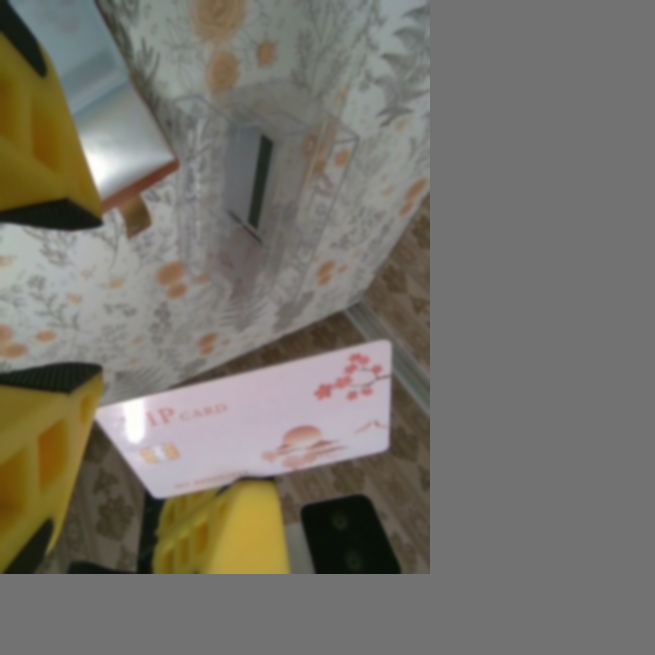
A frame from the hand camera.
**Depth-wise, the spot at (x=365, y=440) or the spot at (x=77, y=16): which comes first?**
the spot at (x=365, y=440)

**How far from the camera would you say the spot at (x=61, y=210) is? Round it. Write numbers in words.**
eight centimetres

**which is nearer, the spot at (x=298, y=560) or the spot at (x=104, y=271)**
the spot at (x=298, y=560)

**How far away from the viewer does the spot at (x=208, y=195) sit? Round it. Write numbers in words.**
thirty-five centimetres

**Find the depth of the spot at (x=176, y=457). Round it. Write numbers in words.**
eleven centimetres

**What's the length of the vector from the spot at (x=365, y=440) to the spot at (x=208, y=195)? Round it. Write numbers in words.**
twenty-eight centimetres

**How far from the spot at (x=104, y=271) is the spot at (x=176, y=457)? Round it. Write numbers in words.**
twenty-nine centimetres

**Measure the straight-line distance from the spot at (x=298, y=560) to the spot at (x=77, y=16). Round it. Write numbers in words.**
thirty-one centimetres

